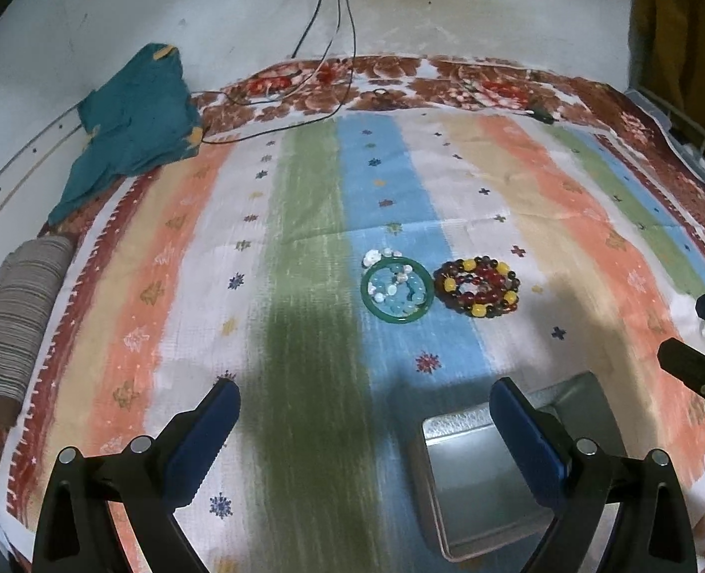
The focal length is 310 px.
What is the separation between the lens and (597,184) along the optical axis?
440 millimetres

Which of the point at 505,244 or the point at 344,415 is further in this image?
the point at 505,244

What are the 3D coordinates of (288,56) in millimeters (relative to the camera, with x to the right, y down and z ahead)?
(-208, -719, 751)

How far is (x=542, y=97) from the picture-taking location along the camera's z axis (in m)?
0.665

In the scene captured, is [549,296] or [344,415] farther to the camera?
[549,296]

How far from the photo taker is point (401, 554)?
15.6cm

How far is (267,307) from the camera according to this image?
1.013ft

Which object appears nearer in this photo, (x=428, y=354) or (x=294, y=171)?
(x=428, y=354)

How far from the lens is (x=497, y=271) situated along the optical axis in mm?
305

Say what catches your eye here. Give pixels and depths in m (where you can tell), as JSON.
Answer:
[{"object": "green bangle", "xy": [396, 292]}, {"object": "dark bracelets", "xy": [477, 284]}, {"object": "striped cloth", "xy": [309, 266], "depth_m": 0.344}, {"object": "tin", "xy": [485, 481], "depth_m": 0.186}]

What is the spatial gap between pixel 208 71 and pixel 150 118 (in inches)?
12.32

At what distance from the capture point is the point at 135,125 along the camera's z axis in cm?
56.2

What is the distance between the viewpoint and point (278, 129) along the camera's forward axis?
60.4 cm

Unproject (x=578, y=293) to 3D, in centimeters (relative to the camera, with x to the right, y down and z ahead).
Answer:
(26.3, 0.6, 28.8)

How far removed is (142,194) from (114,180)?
18.3cm

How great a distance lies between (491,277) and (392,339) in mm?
126

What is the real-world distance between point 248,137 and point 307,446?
0.619 meters

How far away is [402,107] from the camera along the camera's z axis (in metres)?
0.650
